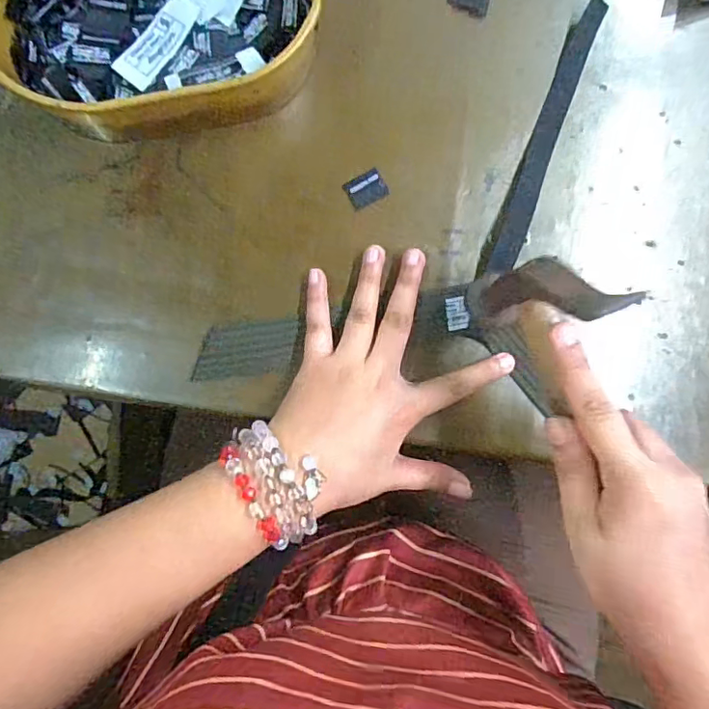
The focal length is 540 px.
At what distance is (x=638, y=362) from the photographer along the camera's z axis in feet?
1.152

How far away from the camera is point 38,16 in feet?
1.051

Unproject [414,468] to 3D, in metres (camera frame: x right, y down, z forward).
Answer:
(0.038, 0.070, 0.331)

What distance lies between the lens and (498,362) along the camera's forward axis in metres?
0.337

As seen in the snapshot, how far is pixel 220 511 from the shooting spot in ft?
0.923

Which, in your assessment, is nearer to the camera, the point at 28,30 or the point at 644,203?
the point at 28,30

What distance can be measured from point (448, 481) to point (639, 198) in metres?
0.227

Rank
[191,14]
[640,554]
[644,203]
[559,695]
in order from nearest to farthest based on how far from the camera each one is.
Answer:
1. [640,554]
2. [559,695]
3. [191,14]
4. [644,203]

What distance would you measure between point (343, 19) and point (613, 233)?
0.745ft

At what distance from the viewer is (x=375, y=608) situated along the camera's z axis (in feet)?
1.139

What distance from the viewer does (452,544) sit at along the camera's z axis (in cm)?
39.8

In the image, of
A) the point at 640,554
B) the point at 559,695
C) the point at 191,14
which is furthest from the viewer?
the point at 191,14

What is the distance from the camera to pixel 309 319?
0.328 meters

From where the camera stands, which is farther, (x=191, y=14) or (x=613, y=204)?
(x=613, y=204)

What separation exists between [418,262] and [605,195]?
139 millimetres

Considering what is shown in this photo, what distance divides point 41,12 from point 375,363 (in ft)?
0.924

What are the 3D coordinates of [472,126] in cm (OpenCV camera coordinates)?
(7.9, -15.0, 35.4)

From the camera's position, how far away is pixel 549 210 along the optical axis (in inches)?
13.87

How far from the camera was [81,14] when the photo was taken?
0.325m

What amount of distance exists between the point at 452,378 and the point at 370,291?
0.074 metres

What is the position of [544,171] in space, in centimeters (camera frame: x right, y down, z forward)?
(12.7, -12.1, 35.3)

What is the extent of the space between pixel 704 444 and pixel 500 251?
0.608 feet
